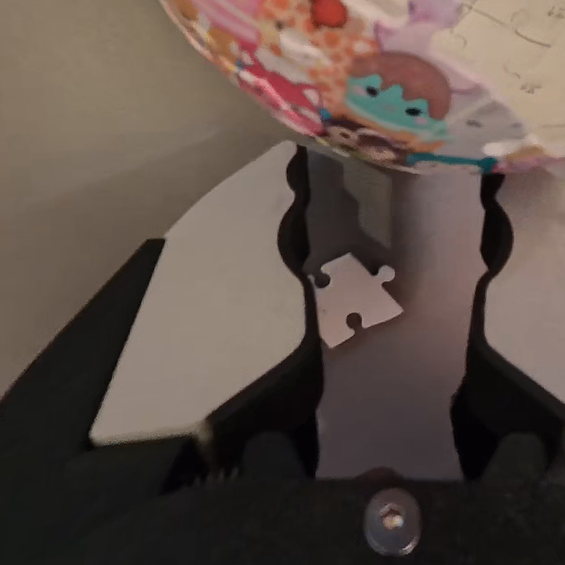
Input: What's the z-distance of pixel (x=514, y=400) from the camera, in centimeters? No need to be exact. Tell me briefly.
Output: From the viewpoint of this photo, pixel (x=514, y=400) is 7 centimeters away.
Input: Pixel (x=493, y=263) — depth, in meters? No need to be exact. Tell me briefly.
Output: The distance from the camera to pixel (x=493, y=263) is 0.09 meters.
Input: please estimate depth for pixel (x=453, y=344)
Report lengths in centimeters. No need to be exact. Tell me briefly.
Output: The camera is separated from pixel (x=453, y=344) by 18 centimeters.
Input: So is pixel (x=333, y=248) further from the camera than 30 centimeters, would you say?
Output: nope
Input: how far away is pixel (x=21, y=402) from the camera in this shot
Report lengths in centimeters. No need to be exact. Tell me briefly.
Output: The distance between the lens and pixel (x=21, y=402) is 8 centimeters.
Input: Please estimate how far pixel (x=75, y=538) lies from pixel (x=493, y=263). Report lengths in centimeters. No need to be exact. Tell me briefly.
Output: The vector from pixel (x=75, y=538) to pixel (x=493, y=263) has a length of 8 centimeters.
